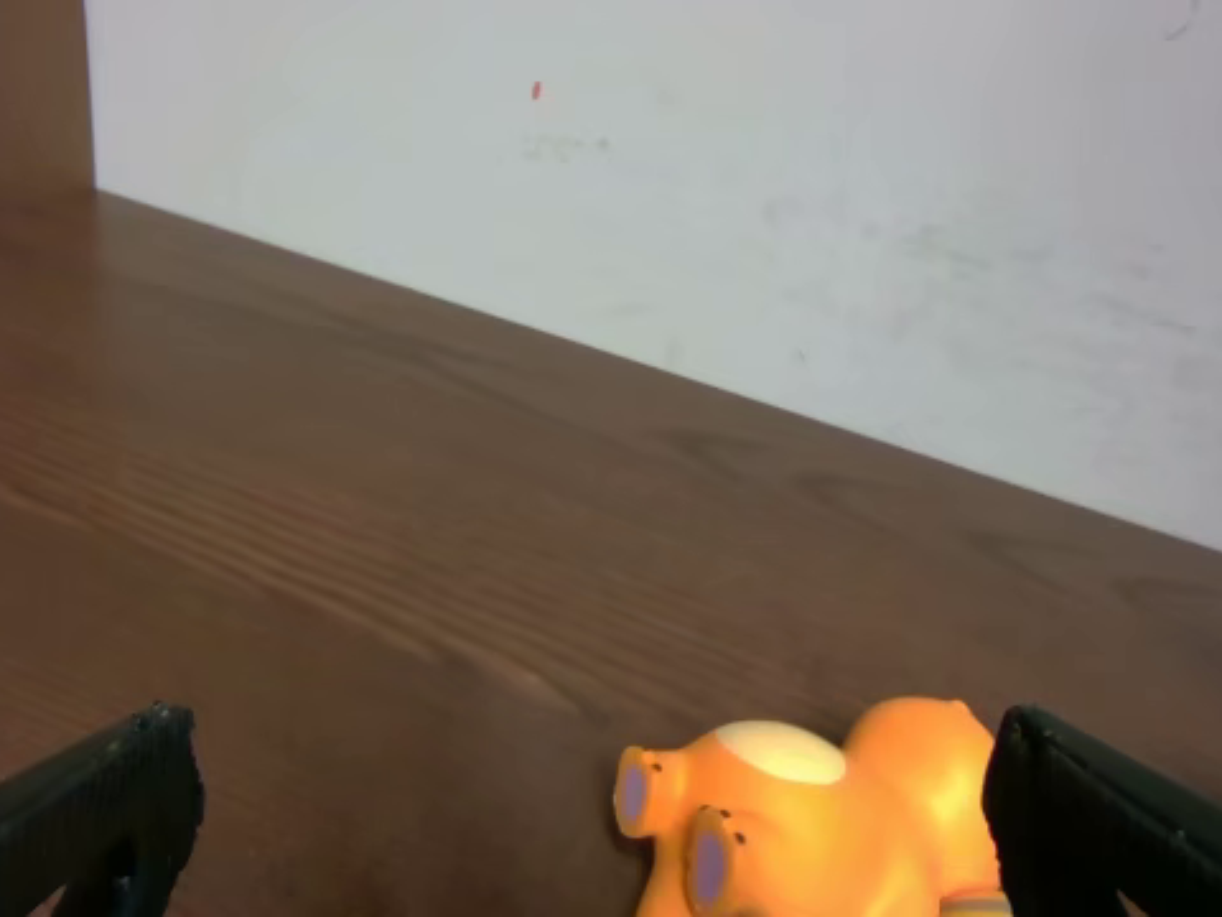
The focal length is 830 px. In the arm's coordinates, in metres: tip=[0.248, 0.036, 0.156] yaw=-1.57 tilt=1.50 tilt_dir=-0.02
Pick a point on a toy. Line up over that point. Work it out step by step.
Toy: at (798, 826)
Going straight down, the gripper lands: below the image
Offset right in the image ≈ 0.084 m
Offset up in the image ≈ 0.073 m
Image right, in the arm's axes = (cos(yaw), sin(yaw)) = (cos(-1.57), sin(-1.57)) = (0.001, -1.000)
Image up, in the arm's axes = (-sin(yaw), cos(yaw)) = (1.000, 0.001)
Move = offset right × image right + offset up × image up = 0.084 × (0.001, -1.000) + 0.073 × (1.000, 0.001) = (0.073, -0.084) m
Target = tip + move = (0.248, 0.036) + (0.073, -0.084) = (0.321, -0.048) m
Length of the move = √(0.073² + (-0.084)²) = 0.111 m
Lined up before moving (within 0.02 m)? 0.111 ≥ 0.02, so no
